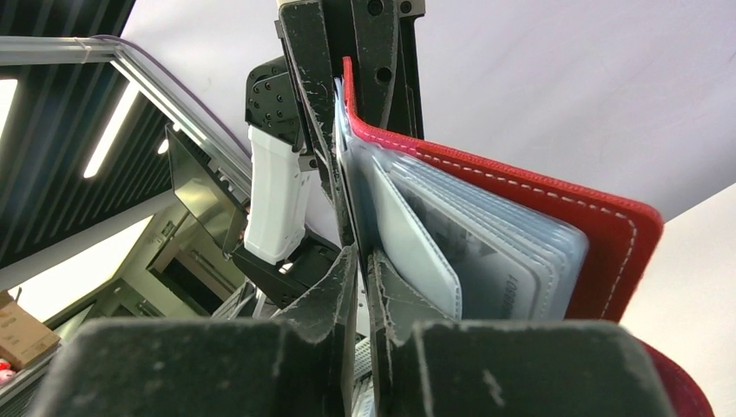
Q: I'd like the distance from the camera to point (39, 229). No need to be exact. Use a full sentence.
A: In camera coordinates, point (39, 229) has a depth of 3.2 m.
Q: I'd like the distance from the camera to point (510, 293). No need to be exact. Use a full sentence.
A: In camera coordinates, point (510, 293) has a depth of 0.1 m.
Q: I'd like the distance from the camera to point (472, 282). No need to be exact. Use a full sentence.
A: In camera coordinates, point (472, 282) has a depth of 0.1 m.
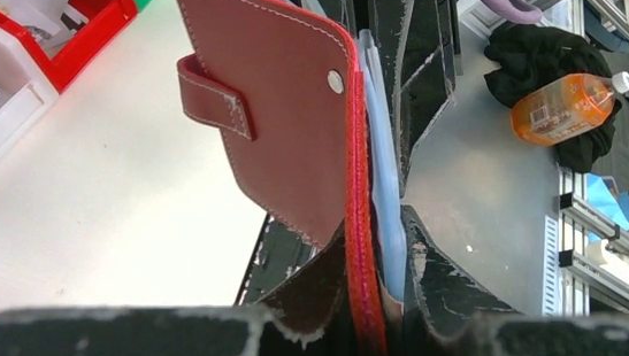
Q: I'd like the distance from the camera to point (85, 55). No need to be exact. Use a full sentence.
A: In camera coordinates, point (85, 55) has a depth of 0.5 m.
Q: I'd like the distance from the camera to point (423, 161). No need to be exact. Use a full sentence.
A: In camera coordinates, point (423, 161) has a depth of 0.7 m.
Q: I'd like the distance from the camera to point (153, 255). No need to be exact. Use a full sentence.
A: In camera coordinates, point (153, 255) has a depth of 0.5 m.
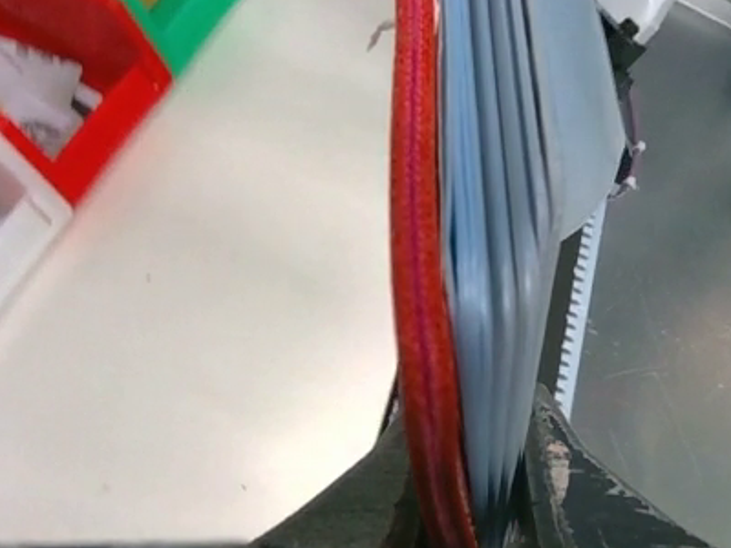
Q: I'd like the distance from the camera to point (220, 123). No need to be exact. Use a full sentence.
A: In camera coordinates, point (220, 123) has a depth of 0.6 m.
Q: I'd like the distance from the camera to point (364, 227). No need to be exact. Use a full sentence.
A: In camera coordinates, point (364, 227) has a depth of 0.6 m.
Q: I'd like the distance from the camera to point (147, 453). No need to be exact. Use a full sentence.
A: In camera coordinates, point (147, 453) has a depth of 0.5 m.
